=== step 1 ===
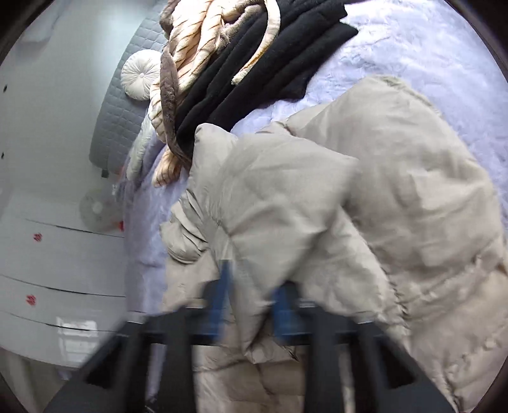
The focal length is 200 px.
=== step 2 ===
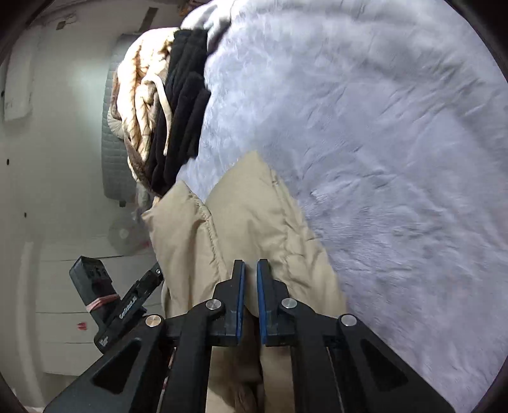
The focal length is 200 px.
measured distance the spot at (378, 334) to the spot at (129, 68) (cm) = 73.6
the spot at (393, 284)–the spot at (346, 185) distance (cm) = 8.6
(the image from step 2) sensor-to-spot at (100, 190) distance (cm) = 165.4
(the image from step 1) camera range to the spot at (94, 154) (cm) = 129.0
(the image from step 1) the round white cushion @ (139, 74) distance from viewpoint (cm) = 86.1
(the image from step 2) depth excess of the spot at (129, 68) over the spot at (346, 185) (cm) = 22.0
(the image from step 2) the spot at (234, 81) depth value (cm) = 26.9
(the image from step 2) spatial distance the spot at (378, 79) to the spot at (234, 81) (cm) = 24.0
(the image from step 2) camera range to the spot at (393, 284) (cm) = 10.8
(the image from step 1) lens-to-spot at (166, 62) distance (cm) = 24.7
